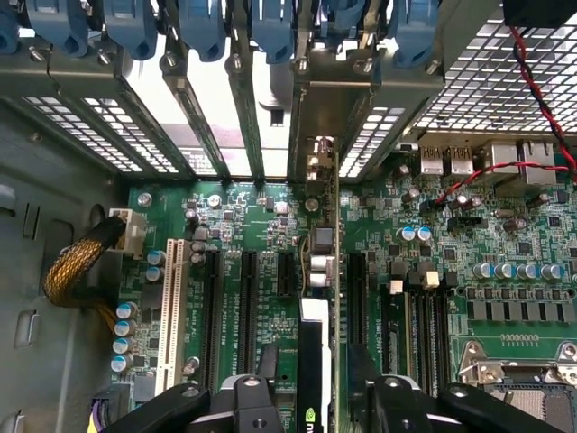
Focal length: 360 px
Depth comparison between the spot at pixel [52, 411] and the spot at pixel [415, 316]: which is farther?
The spot at pixel [415, 316], by depth.
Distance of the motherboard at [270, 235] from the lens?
210 millimetres or so.
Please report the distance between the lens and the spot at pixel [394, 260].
Close to 209 millimetres.
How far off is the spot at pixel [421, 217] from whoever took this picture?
214 millimetres.
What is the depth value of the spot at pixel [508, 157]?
Looks like 194 millimetres.
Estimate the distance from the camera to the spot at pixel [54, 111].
About 131 millimetres from the camera.
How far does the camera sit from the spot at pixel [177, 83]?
The camera is 116 millimetres from the spot at pixel [177, 83].
